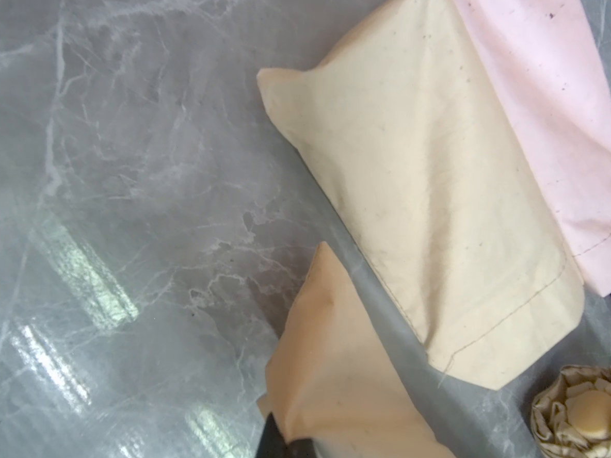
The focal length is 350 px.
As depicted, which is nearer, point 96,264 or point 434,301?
point 96,264

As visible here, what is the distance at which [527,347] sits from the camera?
0.166 m

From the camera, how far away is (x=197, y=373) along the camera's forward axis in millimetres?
140

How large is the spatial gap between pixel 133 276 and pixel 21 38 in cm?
9.0

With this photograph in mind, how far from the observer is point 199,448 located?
0.139 m

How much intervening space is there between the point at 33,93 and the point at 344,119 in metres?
0.114

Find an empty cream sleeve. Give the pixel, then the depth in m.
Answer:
(419,208), 0.147 m

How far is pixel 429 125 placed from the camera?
134mm

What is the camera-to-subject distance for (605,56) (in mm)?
220

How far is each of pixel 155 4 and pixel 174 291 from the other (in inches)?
4.26

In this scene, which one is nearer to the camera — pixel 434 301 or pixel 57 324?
pixel 57 324

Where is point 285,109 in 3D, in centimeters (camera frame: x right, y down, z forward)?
(-0.8, -4.2, 13.0)

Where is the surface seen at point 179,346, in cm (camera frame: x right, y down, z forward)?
(-5.1, 4.5, 13.7)

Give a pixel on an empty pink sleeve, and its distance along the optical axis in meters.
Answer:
[554, 116], 0.177 meters

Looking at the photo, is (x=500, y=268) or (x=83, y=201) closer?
(x=83, y=201)

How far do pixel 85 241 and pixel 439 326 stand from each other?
0.151 meters

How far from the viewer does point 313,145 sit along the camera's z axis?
0.132 m

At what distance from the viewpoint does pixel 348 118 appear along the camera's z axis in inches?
5.02

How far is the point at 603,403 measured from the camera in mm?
167
